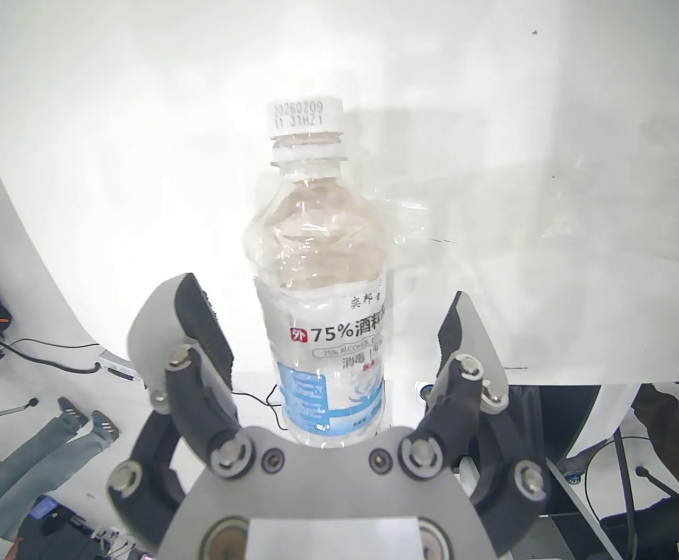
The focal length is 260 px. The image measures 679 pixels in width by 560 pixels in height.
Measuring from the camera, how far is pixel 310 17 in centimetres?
10.4

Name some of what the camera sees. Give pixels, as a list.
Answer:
- clear plastic bottle [318, 297]

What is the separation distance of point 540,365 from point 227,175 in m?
0.247

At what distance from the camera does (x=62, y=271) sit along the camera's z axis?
199mm

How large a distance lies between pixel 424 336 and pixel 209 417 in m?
0.150

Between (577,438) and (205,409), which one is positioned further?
(577,438)

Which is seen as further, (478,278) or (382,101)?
(478,278)

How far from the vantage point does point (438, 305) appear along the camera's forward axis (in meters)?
0.167

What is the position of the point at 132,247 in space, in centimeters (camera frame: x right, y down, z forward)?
(-14.3, -2.5, 17.9)

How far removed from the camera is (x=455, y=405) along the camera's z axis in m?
0.074

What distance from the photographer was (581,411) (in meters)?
0.542

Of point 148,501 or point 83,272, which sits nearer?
point 148,501

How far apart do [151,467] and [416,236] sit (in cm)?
15.0

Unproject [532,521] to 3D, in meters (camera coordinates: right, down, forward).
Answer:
(0.048, 0.056, 0.053)

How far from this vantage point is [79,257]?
0.188 m

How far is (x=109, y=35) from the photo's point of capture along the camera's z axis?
114 mm

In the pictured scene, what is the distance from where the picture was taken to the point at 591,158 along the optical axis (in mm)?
112

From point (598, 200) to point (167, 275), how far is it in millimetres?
271
